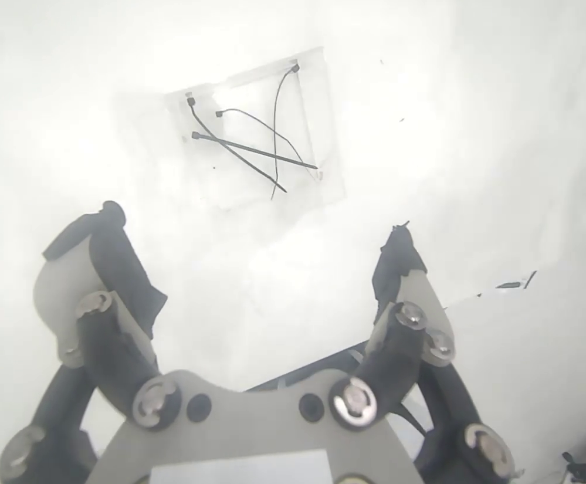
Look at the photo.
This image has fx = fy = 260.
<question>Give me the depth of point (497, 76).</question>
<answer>22.3cm</answer>
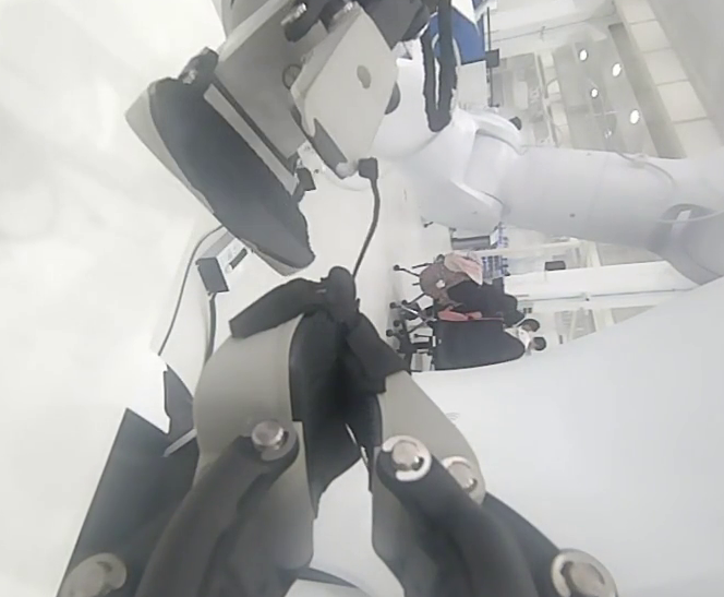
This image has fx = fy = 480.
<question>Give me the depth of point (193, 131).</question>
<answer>16.3cm</answer>
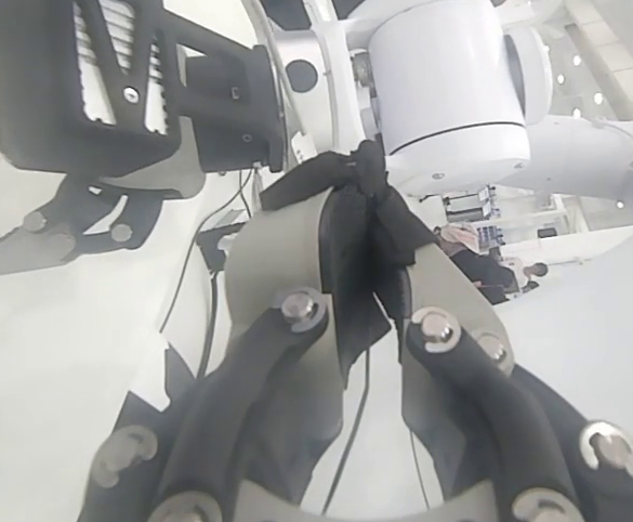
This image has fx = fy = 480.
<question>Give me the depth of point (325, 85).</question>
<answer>21.4cm</answer>
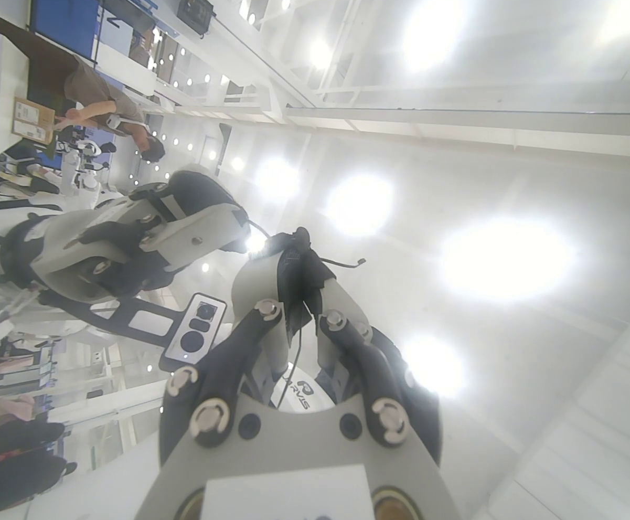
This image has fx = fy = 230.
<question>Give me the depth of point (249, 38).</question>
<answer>247.9cm</answer>
